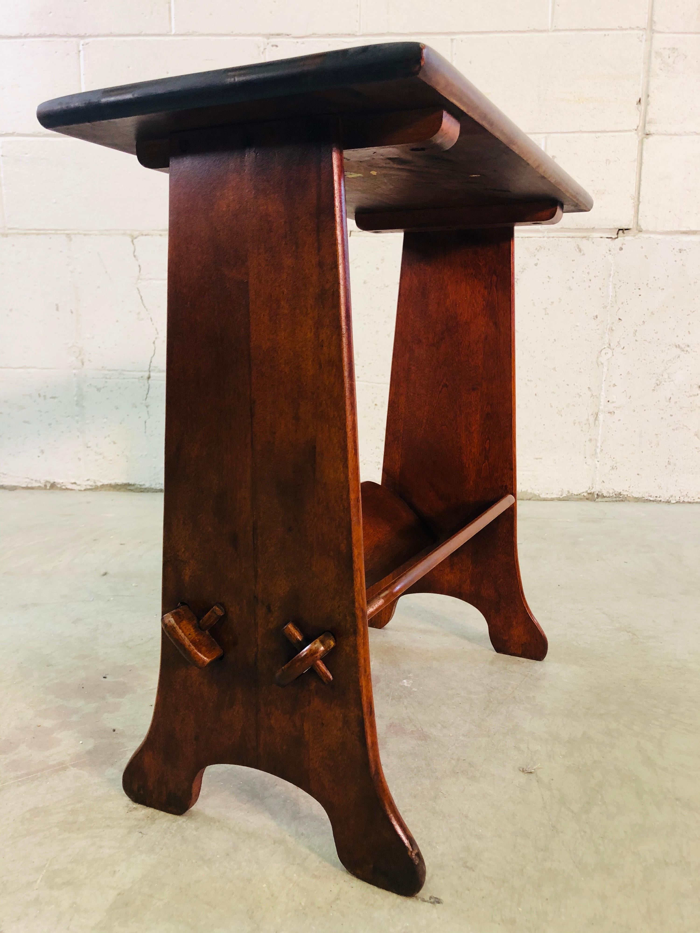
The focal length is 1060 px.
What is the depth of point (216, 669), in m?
0.838
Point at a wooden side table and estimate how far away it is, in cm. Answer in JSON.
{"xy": [293, 408], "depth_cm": 77.3}
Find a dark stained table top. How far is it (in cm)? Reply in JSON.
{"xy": [355, 102], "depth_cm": 70.3}
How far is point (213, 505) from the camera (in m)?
0.818
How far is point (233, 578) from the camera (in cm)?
81.8
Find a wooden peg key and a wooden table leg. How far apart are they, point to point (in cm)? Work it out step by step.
Wooden peg key: pixel (193, 634), depth: about 82.4 cm
Wooden table leg: pixel (269, 493), depth: about 79.4 cm
Gap in the image plane: about 12.6 cm
Depth gap = 82.4 - 79.4 = 3.0 cm
Total distance = sqrt(gap in the image plane^2 + depth gap^2) = sqrt(12.6^2 + 3.0^2) = 13.0 cm
